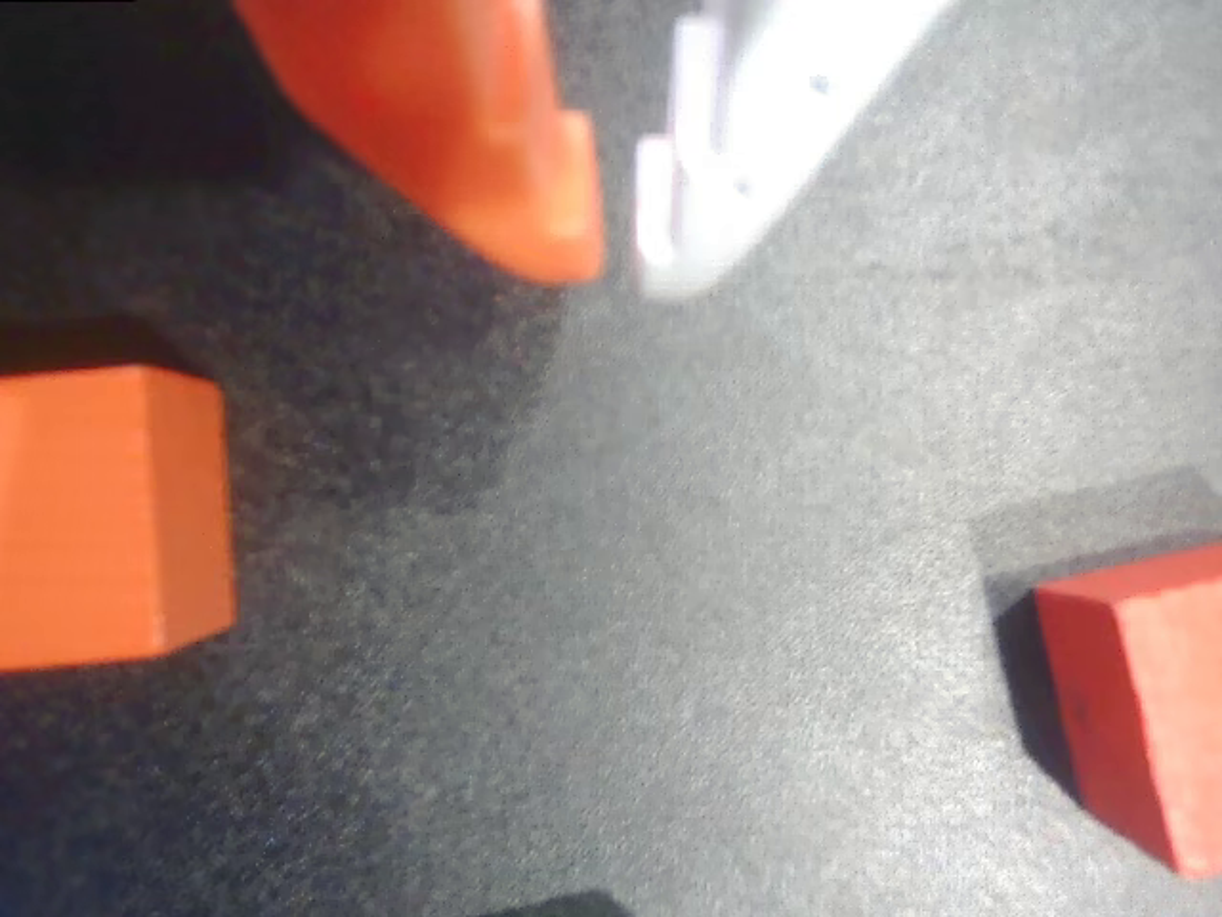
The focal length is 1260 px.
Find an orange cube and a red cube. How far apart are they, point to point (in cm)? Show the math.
Orange cube: pixel (104, 516), depth ≈ 12.6 cm
Red cube: pixel (1148, 707), depth ≈ 12.6 cm
Difference across the image ≈ 10.9 cm
Depth difference = 12.6 − 12.6 = 0.0 cm
Straight-line distance = √(difference across the image² + depth difference²) = √(10.9² + 0.0²) = 10.9 cm
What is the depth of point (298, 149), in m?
0.16
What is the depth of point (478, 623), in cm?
15.4
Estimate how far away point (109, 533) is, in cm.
12.6
